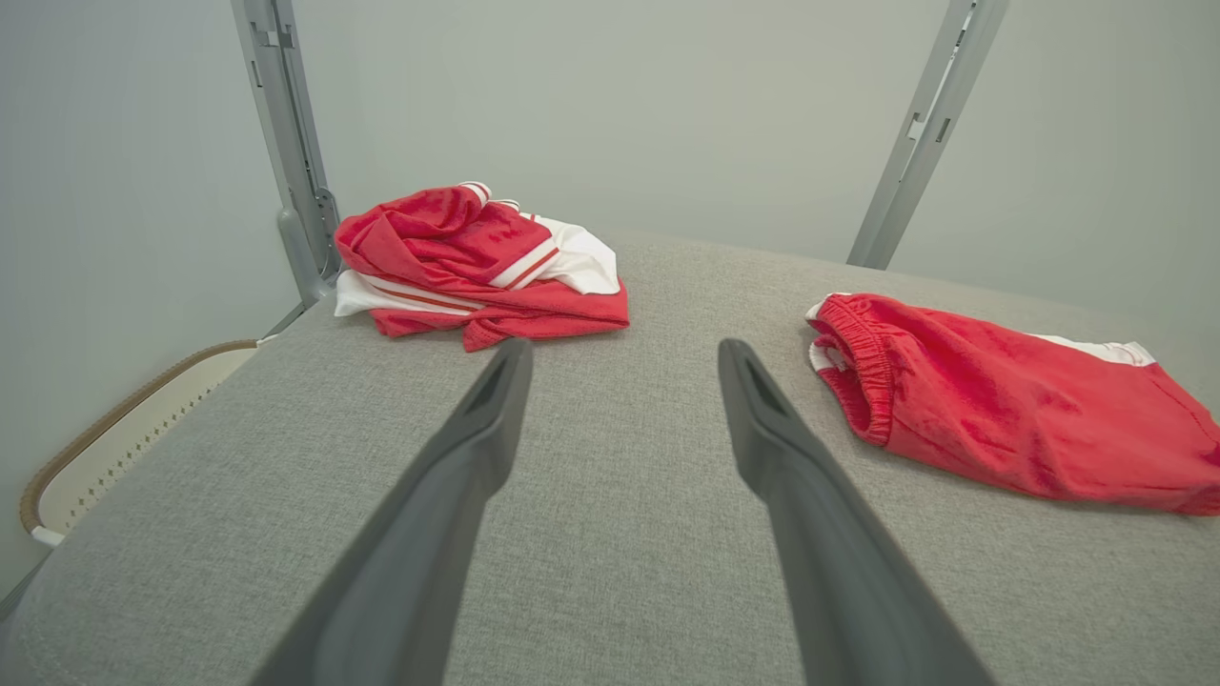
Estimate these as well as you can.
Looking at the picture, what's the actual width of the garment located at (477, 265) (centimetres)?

That'd be about 11.5 cm.

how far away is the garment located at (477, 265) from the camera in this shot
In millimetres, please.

I'd estimate 340 mm.

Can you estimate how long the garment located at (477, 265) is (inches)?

I make the garment located at (477, 265) about 8.1 in.

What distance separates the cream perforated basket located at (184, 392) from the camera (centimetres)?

Roughly 57.1 cm.

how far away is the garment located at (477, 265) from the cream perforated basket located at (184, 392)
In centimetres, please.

That's roughly 51.6 cm.

